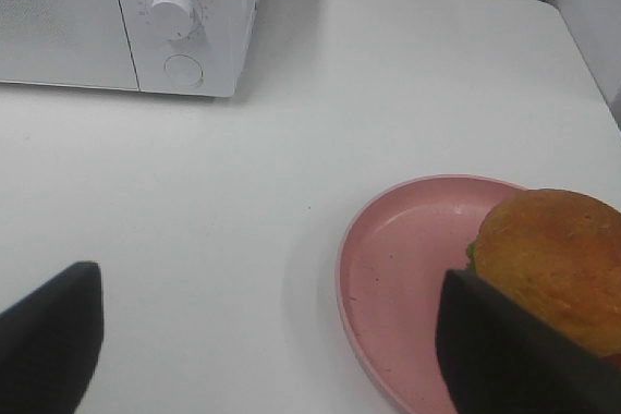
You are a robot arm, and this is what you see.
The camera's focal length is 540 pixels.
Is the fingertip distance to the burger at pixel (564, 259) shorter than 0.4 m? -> yep
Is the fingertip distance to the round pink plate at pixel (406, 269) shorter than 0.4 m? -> yep
